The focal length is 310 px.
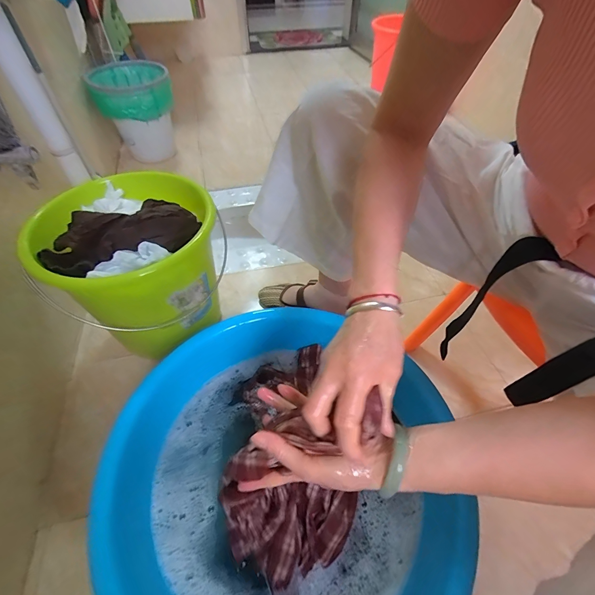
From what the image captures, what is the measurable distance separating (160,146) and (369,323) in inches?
51.64

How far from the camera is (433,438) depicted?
11.23 inches

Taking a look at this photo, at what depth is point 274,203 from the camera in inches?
22.35

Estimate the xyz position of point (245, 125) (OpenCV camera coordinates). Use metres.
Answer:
(-0.254, -0.836, 1.531)

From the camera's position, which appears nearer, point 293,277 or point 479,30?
point 479,30

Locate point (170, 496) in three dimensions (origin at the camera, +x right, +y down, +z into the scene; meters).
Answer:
(-0.196, 0.305, 0.483)

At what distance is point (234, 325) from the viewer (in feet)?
1.879

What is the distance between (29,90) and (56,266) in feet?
1.824

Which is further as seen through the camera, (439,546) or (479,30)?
(439,546)

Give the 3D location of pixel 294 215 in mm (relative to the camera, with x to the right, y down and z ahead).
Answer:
(-5, -152, 581)

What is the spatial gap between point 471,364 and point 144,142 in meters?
1.303

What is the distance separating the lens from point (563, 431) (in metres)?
0.235

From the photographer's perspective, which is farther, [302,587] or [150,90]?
[150,90]

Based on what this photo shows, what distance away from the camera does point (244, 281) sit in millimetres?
875

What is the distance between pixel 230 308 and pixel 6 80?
2.210ft

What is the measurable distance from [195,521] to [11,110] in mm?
971

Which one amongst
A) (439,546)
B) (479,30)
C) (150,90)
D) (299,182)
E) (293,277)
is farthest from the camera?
(150,90)

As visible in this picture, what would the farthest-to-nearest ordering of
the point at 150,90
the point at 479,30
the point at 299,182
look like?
the point at 150,90, the point at 299,182, the point at 479,30

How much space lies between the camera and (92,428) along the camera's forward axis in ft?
2.054

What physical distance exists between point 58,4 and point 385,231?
3.251ft

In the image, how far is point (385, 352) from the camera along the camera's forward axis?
0.938 ft

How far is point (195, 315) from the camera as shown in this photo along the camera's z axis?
629 mm

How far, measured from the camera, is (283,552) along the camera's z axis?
1.298 ft
